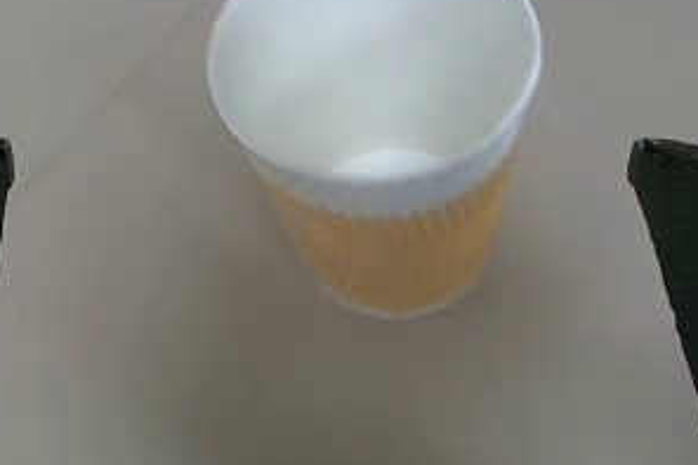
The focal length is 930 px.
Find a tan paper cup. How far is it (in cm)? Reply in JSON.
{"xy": [373, 55], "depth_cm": 24.1}
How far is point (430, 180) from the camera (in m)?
0.193
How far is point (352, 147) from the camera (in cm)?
26.0
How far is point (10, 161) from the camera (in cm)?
10.7
